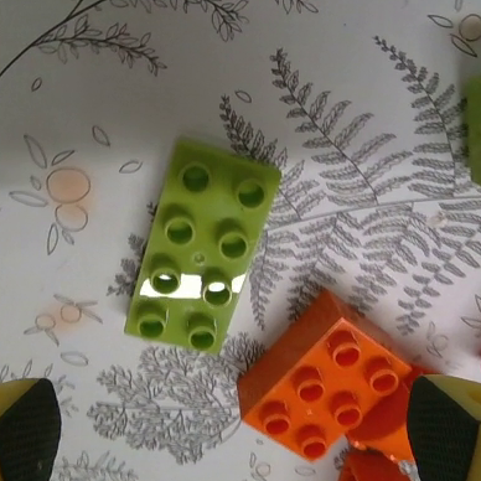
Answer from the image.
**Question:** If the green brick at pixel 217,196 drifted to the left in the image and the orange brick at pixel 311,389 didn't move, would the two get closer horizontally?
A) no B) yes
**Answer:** A)

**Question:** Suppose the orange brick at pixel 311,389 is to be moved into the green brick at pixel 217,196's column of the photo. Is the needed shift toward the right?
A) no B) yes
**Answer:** A)

